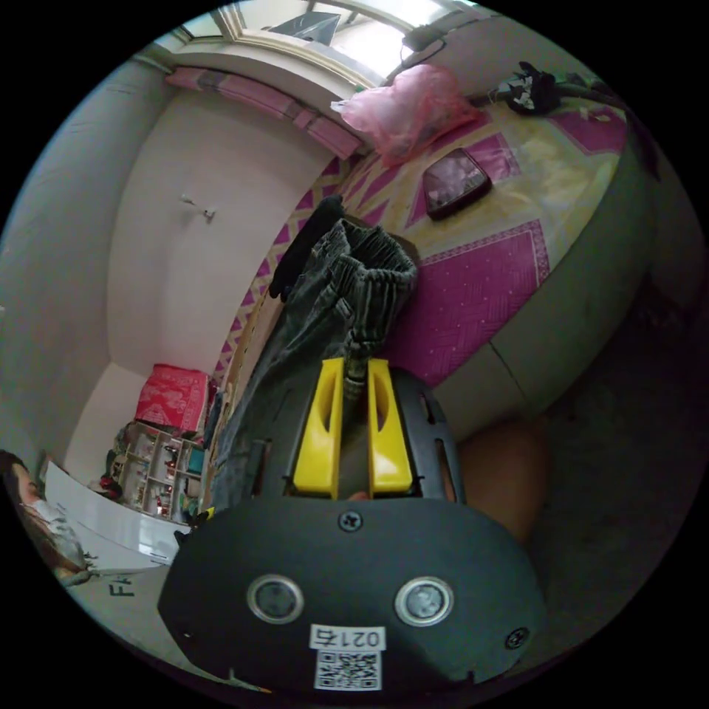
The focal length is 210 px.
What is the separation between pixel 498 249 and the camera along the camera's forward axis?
0.532 ft

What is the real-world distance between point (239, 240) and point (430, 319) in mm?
2434

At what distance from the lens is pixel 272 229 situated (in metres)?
1.83

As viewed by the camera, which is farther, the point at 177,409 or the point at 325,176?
the point at 177,409

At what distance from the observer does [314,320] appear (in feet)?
1.16

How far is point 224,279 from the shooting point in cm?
204.1

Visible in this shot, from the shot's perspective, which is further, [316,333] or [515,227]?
[316,333]

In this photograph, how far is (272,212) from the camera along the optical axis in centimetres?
172.1

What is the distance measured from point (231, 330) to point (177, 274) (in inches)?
40.24

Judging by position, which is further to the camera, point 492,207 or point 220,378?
point 220,378

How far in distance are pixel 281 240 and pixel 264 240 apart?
198 millimetres

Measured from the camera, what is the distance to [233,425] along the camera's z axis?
2.698 feet

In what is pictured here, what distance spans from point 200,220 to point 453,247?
8.489ft

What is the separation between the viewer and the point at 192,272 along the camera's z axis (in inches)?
73.36

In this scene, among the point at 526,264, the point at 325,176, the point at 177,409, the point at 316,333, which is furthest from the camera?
the point at 177,409

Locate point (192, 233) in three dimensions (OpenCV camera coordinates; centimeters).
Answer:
(-179.8, -136.6, 158.8)

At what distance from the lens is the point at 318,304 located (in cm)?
37.0

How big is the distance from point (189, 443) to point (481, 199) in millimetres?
3759

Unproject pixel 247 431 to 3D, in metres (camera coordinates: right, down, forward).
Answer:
(-0.328, 0.213, 0.551)

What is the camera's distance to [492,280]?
16.2cm

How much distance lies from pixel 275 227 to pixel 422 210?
6.969ft

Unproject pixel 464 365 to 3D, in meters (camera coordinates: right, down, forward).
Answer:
(0.090, 0.005, 0.163)

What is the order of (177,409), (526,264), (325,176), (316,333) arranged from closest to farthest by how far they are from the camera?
(526,264), (316,333), (325,176), (177,409)
